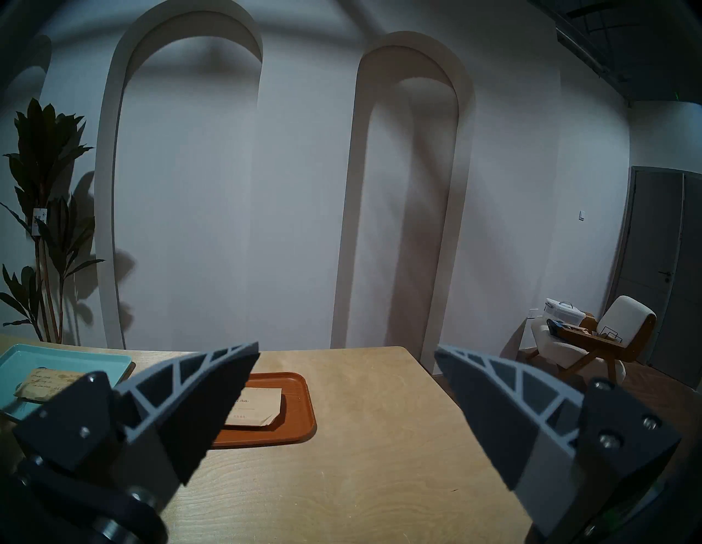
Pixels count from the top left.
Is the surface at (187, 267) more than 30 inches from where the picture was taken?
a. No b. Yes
b
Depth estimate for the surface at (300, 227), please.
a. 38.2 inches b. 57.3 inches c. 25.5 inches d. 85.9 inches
b
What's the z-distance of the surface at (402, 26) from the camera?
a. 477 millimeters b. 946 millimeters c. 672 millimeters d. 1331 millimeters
d
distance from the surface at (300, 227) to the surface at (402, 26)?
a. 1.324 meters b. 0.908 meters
a
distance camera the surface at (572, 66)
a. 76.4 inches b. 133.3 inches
a
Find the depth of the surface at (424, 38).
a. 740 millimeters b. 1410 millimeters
b
